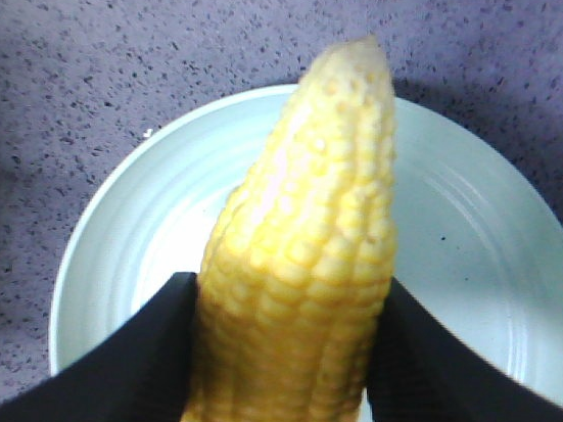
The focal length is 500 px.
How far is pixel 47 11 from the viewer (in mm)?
223

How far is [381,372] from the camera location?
0.318ft

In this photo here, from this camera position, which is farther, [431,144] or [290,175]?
[431,144]

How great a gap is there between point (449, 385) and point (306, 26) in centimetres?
16.6

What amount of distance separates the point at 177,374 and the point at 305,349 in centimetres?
2.8

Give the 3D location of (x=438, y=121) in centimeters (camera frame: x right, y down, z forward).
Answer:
(5.5, -3.1, 17.6)

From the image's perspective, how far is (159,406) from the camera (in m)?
0.07

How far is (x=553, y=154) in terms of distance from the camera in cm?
19.7

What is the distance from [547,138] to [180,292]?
0.527ft

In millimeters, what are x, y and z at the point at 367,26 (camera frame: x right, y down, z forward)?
(35, -75, 203)

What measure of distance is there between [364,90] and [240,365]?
58 mm

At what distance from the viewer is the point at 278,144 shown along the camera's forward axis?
102mm

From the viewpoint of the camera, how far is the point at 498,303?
0.619 ft

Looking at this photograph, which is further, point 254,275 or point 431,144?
point 431,144

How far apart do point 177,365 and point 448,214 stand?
132mm

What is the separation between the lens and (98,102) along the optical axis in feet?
0.73

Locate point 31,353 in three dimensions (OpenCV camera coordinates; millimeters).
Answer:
(-111, 63, 234)

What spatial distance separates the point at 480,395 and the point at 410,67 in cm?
15.4

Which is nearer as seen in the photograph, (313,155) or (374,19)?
(313,155)

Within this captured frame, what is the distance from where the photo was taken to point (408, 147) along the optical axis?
0.18 meters

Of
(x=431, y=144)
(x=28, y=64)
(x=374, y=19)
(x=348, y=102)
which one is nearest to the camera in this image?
(x=348, y=102)

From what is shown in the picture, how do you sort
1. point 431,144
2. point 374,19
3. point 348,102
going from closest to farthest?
point 348,102 → point 431,144 → point 374,19

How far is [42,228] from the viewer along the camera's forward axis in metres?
0.23
